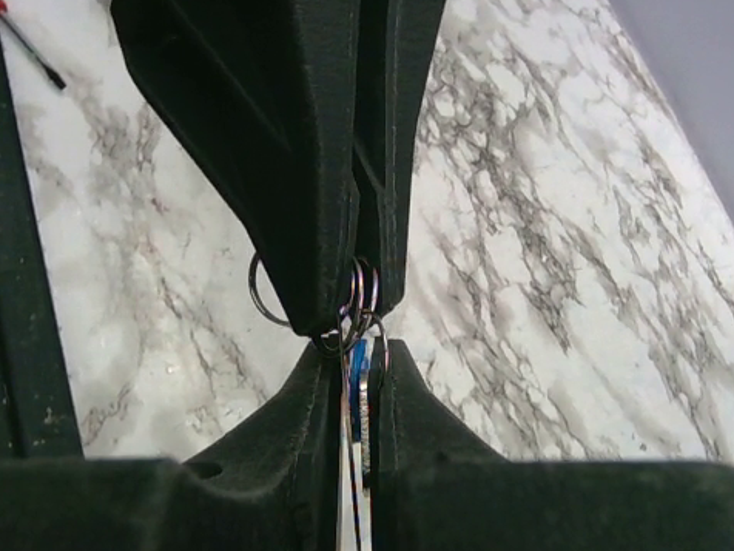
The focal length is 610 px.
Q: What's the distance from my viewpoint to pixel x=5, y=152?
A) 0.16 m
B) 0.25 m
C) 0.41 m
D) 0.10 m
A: C)
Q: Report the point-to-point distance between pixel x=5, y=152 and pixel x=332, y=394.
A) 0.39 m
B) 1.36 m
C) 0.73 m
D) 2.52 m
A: A)
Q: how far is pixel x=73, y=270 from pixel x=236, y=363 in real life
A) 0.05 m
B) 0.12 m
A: B)
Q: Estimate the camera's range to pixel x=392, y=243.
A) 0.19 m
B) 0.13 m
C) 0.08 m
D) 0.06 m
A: B)
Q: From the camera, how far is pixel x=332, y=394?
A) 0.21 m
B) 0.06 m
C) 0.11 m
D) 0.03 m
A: C)
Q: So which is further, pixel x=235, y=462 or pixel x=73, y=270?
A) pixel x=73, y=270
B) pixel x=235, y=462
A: A)
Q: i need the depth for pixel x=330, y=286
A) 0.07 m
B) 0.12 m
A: B)
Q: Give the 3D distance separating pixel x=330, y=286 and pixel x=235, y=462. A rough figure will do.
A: 0.05 m.
